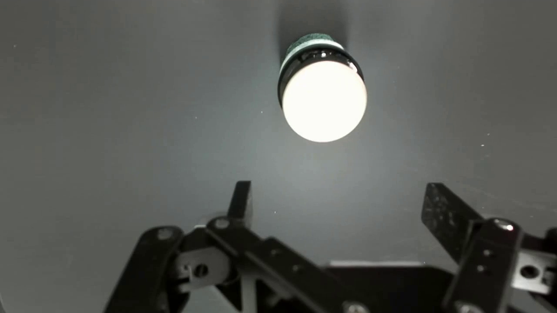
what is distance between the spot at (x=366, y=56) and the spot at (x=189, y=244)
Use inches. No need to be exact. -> 10
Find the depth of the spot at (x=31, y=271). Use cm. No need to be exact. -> 47
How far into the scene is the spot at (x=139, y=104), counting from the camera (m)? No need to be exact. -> 0.34
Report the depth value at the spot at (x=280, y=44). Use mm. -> 307
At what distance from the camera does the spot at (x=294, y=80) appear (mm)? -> 214
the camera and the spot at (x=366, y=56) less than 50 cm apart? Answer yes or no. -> Yes.
